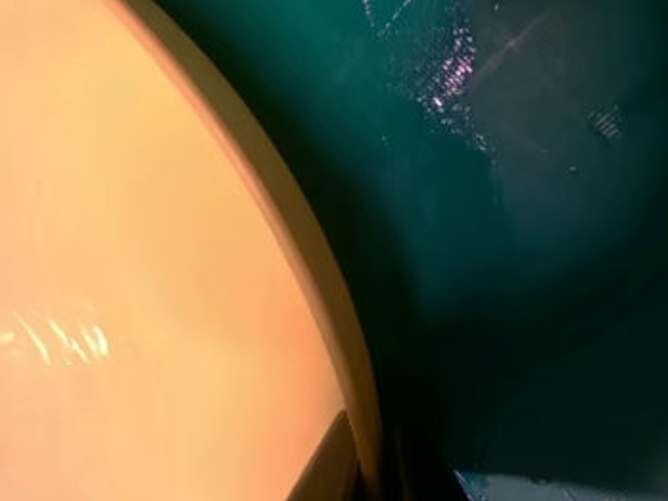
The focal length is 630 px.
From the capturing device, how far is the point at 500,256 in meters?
0.08

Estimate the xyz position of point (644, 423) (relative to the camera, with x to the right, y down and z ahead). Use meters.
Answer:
(0.043, 0.024, 0.085)

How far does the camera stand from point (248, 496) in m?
0.12

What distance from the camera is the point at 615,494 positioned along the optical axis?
90 mm

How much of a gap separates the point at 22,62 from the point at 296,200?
0.169 ft

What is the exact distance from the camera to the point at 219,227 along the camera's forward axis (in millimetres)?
99

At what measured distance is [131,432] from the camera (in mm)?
124

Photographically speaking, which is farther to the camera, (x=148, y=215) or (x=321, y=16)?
(x=148, y=215)

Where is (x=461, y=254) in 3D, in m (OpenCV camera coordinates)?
(0.018, 0.000, 0.086)

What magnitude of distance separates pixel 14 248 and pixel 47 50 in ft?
0.13

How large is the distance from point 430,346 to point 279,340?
0.081ft

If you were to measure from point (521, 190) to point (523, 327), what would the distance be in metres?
0.02

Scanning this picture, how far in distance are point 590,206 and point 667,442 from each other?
36 millimetres

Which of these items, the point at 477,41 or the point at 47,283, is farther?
the point at 47,283

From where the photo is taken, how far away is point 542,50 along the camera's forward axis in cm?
7.3

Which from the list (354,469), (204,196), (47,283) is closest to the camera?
(354,469)

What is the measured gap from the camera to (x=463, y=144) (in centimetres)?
8.1

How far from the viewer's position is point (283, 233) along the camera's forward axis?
9.2 centimetres

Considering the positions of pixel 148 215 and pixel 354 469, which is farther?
pixel 148 215

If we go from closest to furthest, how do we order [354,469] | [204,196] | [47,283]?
1. [354,469]
2. [204,196]
3. [47,283]

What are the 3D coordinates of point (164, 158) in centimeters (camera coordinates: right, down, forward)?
(-2.6, -1.4, 9.8)

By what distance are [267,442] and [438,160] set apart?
0.194 feet

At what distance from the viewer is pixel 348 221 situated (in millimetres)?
92
